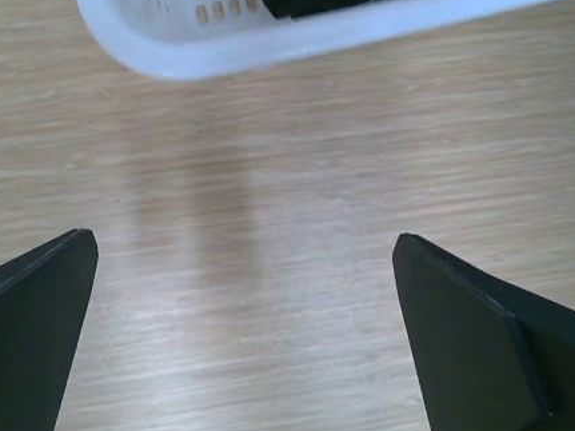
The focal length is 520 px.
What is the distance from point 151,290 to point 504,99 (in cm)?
23.8

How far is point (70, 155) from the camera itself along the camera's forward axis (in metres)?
0.28

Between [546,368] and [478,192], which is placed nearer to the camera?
[546,368]

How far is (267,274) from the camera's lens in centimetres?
30.5

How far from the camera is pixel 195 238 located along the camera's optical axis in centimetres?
29.7

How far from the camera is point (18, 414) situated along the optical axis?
102mm

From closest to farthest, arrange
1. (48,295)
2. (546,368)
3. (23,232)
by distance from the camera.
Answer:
(546,368) → (48,295) → (23,232)

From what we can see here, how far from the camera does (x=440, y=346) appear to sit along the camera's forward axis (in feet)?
0.39

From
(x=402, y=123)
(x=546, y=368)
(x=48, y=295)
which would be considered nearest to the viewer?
(x=546, y=368)

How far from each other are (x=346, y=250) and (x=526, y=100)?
0.14 m

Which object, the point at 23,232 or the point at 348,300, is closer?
the point at 23,232

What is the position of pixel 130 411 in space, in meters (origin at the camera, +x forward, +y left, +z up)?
(0.297, 0.089, -0.111)

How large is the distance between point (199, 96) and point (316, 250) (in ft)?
0.36

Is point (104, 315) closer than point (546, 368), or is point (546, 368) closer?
point (546, 368)

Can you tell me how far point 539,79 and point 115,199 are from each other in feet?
0.86

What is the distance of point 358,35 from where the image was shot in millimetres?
196

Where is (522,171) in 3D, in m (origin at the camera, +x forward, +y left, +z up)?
(0.325, -0.142, 0.027)

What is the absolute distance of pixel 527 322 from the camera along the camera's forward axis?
87mm

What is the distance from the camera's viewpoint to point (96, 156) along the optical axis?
28.5 cm

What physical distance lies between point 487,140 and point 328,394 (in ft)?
0.58

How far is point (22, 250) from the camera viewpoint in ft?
0.93

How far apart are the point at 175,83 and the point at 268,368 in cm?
17.3

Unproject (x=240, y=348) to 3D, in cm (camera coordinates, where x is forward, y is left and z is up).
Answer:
(30.5, 2.7, -7.6)
